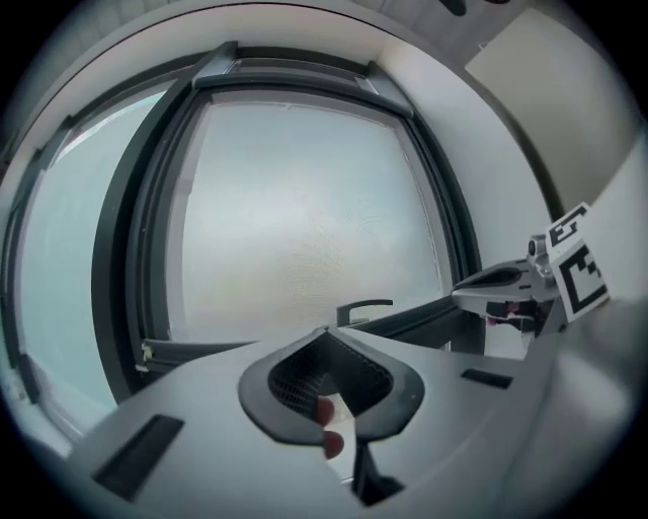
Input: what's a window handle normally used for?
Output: Opening and closing the window.
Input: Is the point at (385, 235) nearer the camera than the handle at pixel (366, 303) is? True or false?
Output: False
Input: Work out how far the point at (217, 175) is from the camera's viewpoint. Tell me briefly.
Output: 30.4 centimeters.
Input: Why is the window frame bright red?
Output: It isn't, the frame is dark grey or black.
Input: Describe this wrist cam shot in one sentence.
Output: A fisheye view over a grey gripper facing a dark-framed window with frosted-looking glass, with another gripper carrying black and white markers on the right.
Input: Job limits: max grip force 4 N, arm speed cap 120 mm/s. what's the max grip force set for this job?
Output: The max grip force is 4 N.
